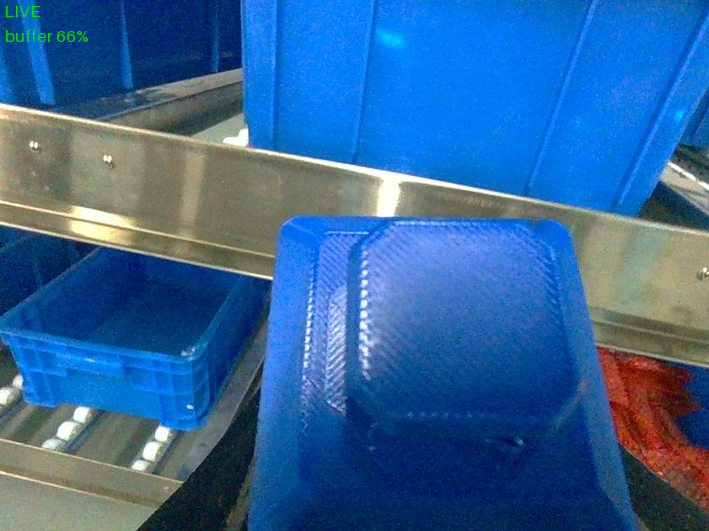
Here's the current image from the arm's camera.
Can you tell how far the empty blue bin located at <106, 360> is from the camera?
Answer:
675 millimetres.
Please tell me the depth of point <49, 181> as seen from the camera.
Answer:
346 millimetres.
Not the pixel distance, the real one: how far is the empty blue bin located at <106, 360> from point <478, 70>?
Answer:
653 millimetres.
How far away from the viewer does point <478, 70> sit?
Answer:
305 millimetres.
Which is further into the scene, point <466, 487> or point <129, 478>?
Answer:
Point <129, 478>.
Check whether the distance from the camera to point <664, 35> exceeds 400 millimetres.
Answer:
No.
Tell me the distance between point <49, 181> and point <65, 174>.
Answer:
18 millimetres.
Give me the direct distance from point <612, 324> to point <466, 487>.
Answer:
335 millimetres.
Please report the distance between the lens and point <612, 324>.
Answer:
346 millimetres.
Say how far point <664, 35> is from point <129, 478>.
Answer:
852 millimetres.
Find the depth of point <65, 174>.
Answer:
341 millimetres.
